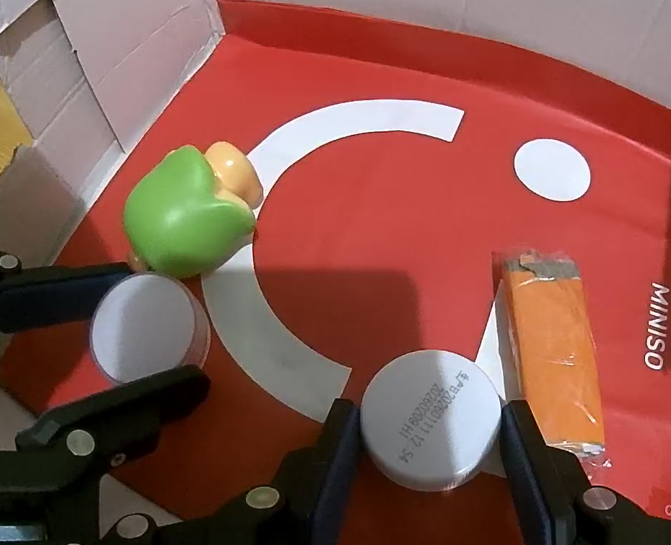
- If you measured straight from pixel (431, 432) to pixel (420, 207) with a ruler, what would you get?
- 0.090 m
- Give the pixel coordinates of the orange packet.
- (550, 344)
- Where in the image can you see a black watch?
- I can't find the black watch in this picture.
